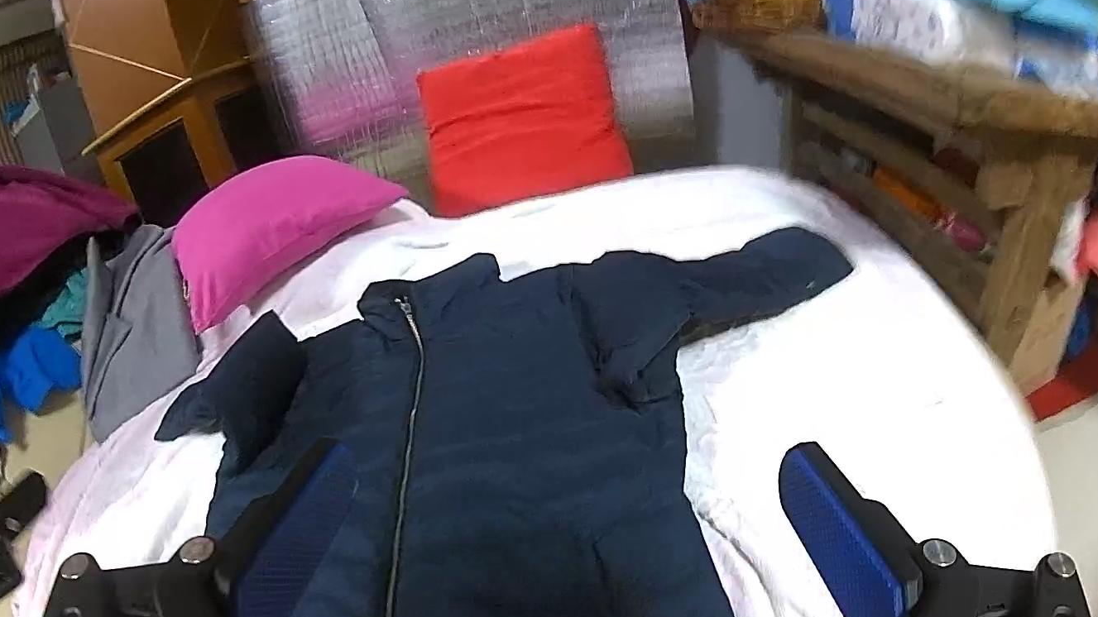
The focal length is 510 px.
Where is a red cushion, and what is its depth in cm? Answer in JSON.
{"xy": [520, 121], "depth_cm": 96.1}
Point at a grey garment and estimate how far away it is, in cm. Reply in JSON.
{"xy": [138, 338], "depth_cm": 65.1}
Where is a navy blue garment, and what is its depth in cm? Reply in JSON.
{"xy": [515, 566], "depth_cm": 31.1}
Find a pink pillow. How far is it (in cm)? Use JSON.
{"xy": [280, 212], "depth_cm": 68.2}
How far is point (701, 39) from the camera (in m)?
1.025
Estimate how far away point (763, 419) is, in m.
0.398
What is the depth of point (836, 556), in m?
0.079
